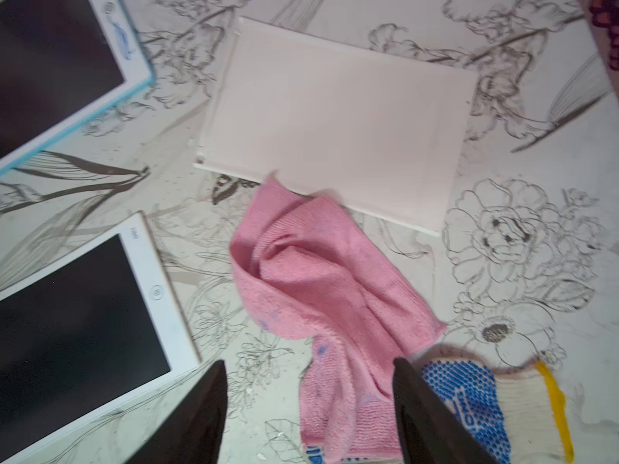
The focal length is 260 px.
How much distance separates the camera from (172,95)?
278mm

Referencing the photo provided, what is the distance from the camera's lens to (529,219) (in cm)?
24.2

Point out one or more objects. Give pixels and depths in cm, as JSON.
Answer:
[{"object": "plain white rectangular panel", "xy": [330, 120], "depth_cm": 26.3}]

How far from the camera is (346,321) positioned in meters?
0.219

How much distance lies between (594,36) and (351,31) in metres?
0.237

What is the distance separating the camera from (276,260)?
0.726ft

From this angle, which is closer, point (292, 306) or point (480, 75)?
point (292, 306)

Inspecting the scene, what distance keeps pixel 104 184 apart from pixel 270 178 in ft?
0.588

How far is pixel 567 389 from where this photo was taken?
0.227 meters

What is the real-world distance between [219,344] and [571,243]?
0.340m

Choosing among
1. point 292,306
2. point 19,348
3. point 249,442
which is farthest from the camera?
point 19,348

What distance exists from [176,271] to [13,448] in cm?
23.1

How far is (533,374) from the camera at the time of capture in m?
0.223

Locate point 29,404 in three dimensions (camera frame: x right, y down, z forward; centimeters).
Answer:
(-28.3, 16.3, 26.5)

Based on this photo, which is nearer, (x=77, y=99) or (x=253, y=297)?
(x=253, y=297)

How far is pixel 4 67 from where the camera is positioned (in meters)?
0.295

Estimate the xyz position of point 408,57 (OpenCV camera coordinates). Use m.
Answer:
(0.100, -0.165, 0.262)

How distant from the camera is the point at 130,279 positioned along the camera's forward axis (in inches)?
10.45
